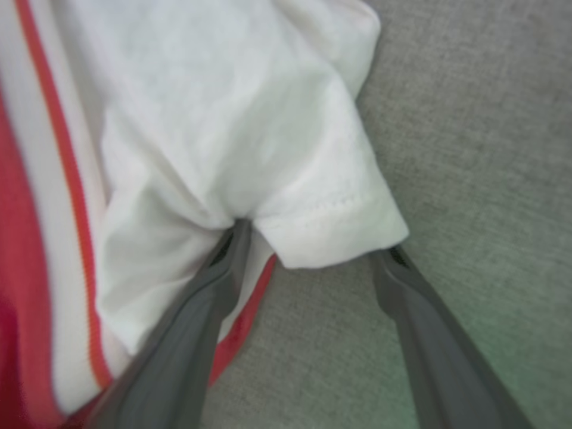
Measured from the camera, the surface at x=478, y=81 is 0.077 m away.
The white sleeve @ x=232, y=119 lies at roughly 0.069 m from the camera.
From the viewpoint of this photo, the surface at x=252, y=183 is 0.078 m away.
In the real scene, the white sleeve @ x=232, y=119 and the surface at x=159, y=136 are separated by 0.021 m, point to point.
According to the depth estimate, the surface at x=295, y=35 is 0.070 m from the camera.
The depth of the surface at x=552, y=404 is 0.077 m.
